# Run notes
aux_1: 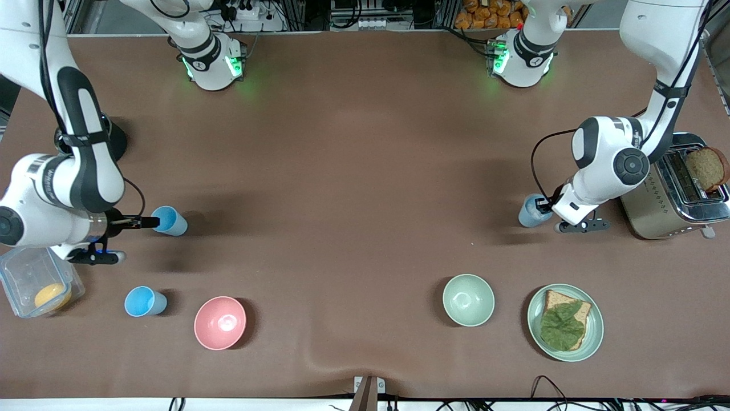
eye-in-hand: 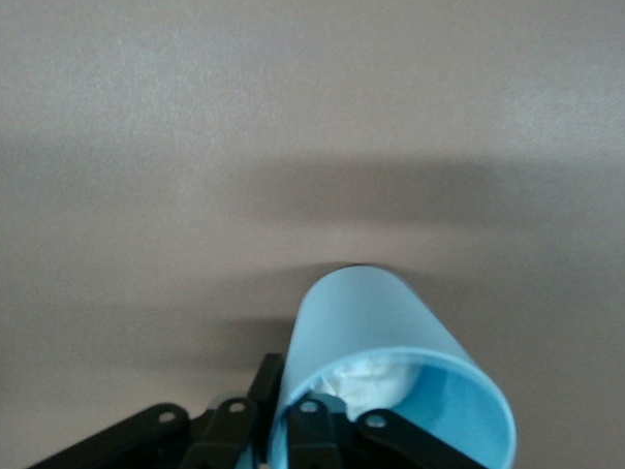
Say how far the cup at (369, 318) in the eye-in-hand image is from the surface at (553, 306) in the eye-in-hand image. approx 120 mm
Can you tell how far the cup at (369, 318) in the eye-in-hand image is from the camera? About 137 mm.
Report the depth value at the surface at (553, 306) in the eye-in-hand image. 201 mm, roughly.
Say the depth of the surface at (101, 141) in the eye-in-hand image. Somewhere near 182 mm.
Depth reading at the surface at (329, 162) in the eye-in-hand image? I'd say 185 mm.
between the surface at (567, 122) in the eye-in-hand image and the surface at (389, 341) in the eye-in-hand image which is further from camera My answer is the surface at (567, 122) in the eye-in-hand image.
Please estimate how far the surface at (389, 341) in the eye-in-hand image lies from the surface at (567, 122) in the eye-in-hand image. That's roughly 137 mm.
